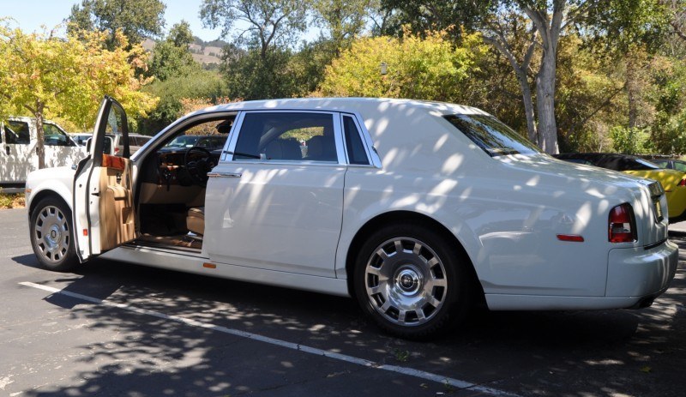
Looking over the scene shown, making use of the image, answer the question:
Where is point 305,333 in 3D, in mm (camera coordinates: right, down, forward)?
(-288, 1046, 5254)

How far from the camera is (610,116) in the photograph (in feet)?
125

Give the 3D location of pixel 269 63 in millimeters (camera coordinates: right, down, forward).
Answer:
(-5722, -10507, 53125)

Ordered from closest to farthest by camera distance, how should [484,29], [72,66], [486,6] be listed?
[72,66], [486,6], [484,29]

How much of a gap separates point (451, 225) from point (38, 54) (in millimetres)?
14685

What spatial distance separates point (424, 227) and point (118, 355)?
2.32 meters

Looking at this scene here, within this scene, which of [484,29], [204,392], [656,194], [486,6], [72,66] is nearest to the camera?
[204,392]

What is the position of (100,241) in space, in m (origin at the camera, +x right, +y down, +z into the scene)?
(-2.08, 0.37, 5.84)

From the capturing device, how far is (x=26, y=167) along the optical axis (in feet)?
55.7

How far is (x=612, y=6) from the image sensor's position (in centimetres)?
2277

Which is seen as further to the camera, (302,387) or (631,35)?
(631,35)

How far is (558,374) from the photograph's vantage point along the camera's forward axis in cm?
436

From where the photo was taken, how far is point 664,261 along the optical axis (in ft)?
15.2

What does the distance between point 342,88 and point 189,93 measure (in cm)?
2839

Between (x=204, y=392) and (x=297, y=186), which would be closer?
(x=204, y=392)

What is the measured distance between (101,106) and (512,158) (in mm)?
3613

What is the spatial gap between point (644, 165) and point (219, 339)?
935 centimetres

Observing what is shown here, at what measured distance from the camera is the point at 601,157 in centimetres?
1164

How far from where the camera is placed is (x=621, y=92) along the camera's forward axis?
119 feet

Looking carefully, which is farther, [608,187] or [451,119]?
[451,119]

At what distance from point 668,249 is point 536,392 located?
1.64 metres

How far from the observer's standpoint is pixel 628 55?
33.2 m

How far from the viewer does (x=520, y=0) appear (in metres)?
21.8
